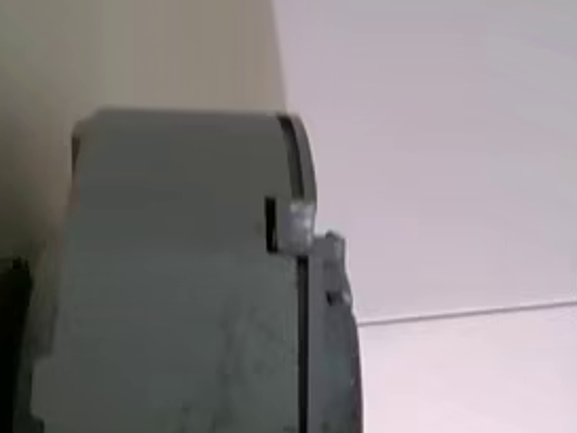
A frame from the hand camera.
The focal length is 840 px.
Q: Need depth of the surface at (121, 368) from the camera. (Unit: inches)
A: 3.0
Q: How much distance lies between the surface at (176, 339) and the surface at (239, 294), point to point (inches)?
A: 0.3
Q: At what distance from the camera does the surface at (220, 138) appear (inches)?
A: 4.0
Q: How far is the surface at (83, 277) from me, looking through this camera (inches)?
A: 3.2
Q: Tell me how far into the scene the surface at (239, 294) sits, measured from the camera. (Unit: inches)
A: 3.2
